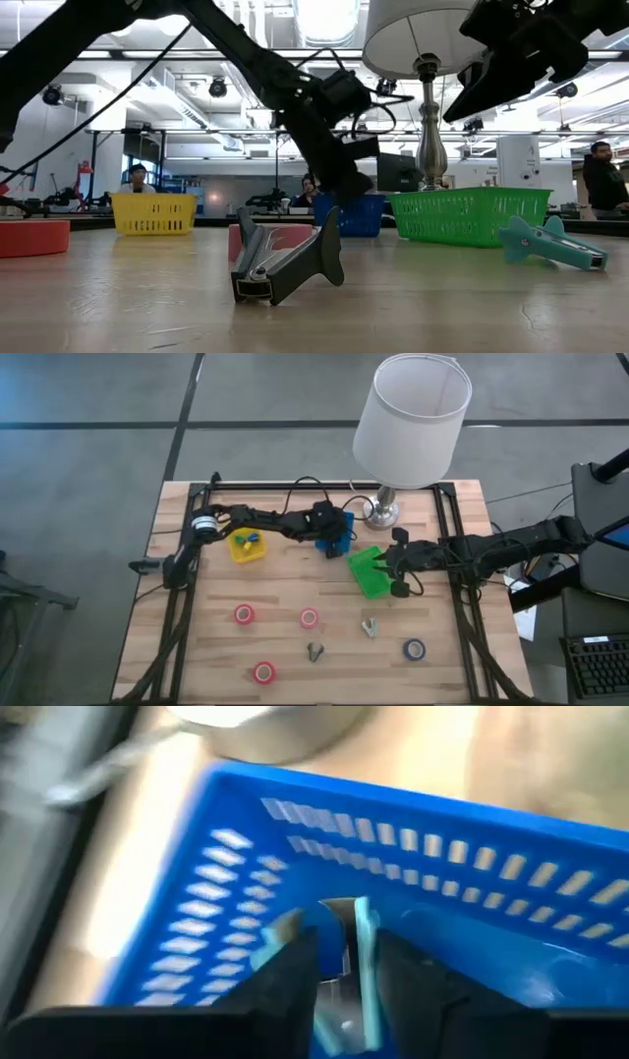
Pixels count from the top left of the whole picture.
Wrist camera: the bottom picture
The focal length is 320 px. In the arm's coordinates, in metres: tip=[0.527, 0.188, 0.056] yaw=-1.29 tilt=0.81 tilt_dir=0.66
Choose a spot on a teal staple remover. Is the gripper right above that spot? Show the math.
Teal staple remover: pixel (363, 963)
Where the gripper would land: (348, 943)
Error right in the picture ≈ 0.005 m
Error up in the picture ≈ -0.008 m
Picture right, in the arm's axes = (cos(yaw), sin(yaw)) = (cos(-1.29), sin(-1.29)) = (0.277, -0.961)
Picture up, in the arm's axes = (-sin(yaw), cos(yaw)) = (0.961, 0.277)
Move = error right × picture right + error up × picture up = 0.005 × (0.277, -0.961) + (-0.008) × (0.961, 0.277) = (-0.006, -0.007) m
New position = tip + move = (0.527, 0.188) + (-0.006, -0.007) = (0.521, 0.181) m
Distance to move = √((-0.006)² + (-0.007)²) = 0.009 m
Lined up (within 0.02 m)? 0.009 < 0.02, so yes
